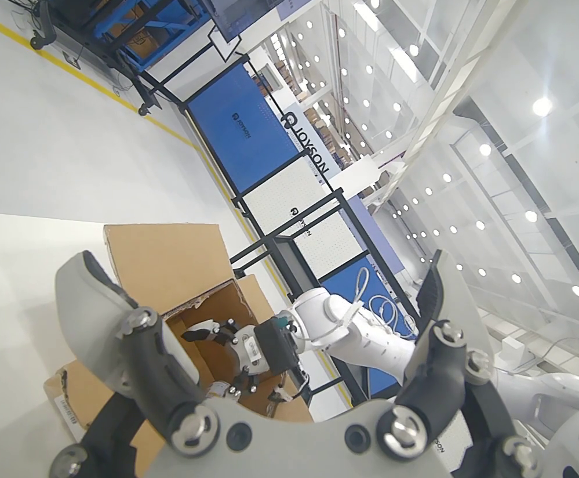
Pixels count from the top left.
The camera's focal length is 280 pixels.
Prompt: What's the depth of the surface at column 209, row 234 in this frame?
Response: 53.3 cm

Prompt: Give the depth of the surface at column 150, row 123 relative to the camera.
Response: 262.3 cm

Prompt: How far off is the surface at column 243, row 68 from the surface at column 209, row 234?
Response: 365.0 cm

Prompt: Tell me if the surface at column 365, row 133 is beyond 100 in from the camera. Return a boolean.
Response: true

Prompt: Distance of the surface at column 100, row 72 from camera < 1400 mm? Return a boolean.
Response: false

